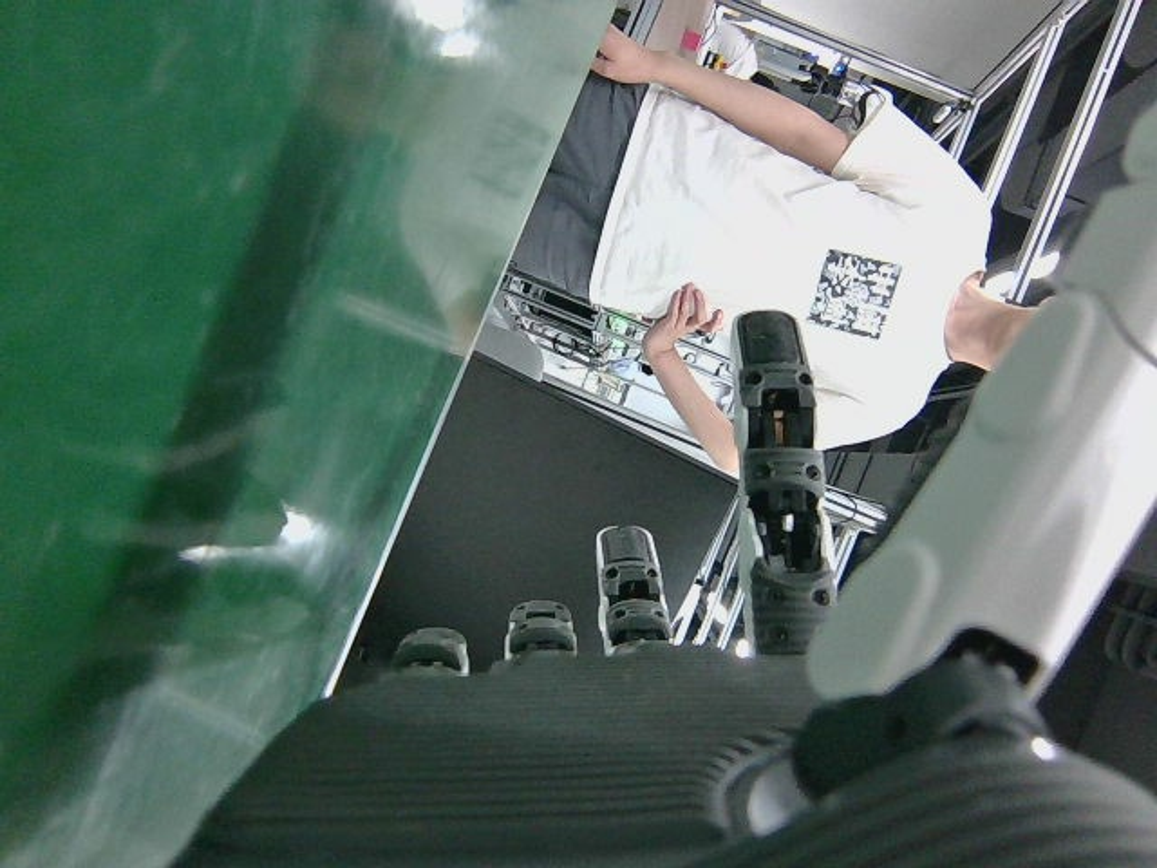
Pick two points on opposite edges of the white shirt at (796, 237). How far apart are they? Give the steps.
Actual size ≈ 56.3 cm
Edges: (634, 132), (943, 333)
Size in the image = √((943 − 634)² + (333 − 132)²) = 369 px
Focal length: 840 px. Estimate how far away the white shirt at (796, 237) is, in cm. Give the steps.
Distance from the camera = focal length × actual size / size in the image = 840 × 56.3 / 369 = 128.2 cm
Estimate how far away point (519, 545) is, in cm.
56.4
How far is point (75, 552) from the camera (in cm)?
9.4
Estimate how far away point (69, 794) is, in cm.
11.7
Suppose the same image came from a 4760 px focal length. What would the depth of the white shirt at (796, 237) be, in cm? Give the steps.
Distance from the camera = focal length × actual size / size in the image = 4760 × 56.3 / 369 = 726.3 cm
